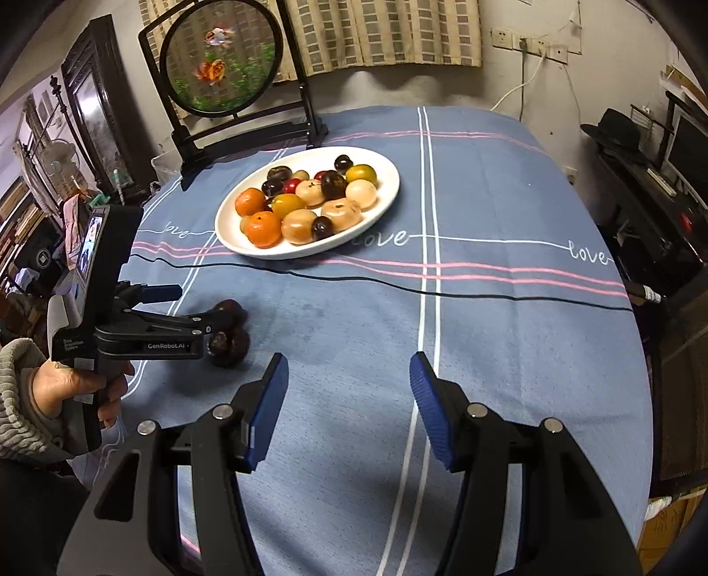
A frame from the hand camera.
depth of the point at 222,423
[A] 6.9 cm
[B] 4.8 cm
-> [A]
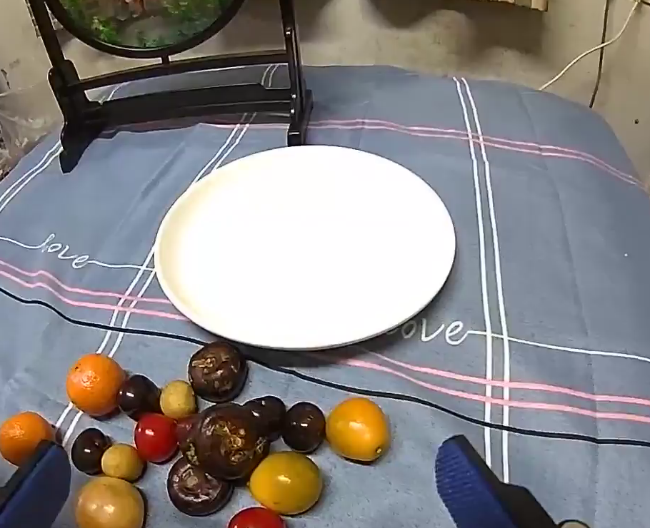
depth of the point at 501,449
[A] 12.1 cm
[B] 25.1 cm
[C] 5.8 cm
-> [B]
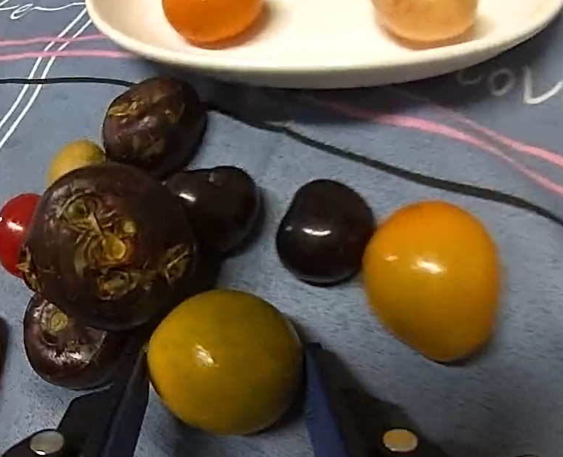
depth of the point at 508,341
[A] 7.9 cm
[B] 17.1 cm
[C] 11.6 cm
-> [C]
